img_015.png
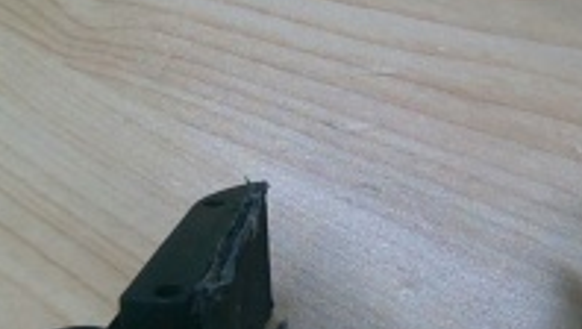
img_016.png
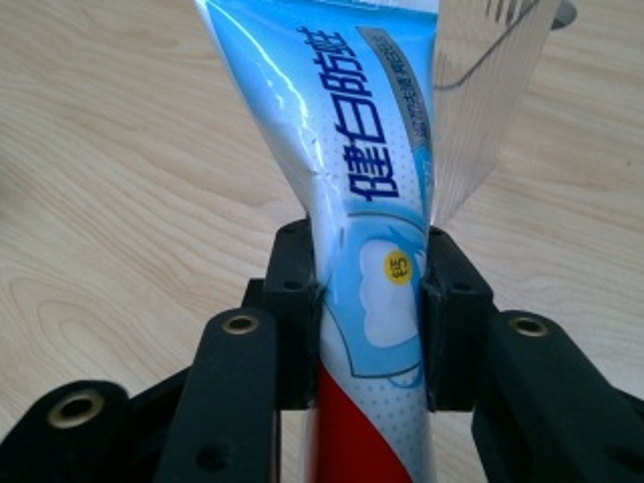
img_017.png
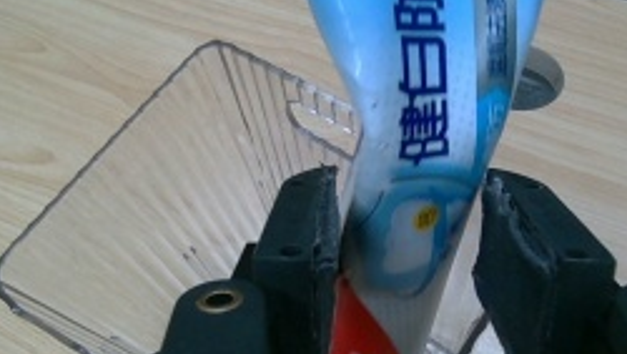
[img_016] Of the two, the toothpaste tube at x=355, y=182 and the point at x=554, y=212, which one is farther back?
point at x=554, y=212
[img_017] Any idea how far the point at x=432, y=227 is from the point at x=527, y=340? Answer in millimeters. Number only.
25
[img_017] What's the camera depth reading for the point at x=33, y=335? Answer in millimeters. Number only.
249
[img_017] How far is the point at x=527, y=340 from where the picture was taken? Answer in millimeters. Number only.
79
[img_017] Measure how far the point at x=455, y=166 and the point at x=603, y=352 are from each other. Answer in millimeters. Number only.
37
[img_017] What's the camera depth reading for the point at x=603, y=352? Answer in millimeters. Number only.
73
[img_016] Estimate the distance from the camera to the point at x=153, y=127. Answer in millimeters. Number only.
319
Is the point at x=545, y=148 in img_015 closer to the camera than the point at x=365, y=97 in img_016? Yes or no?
no
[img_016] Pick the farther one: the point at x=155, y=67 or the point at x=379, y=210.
point at x=155, y=67
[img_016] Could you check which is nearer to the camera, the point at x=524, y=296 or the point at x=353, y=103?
point at x=353, y=103
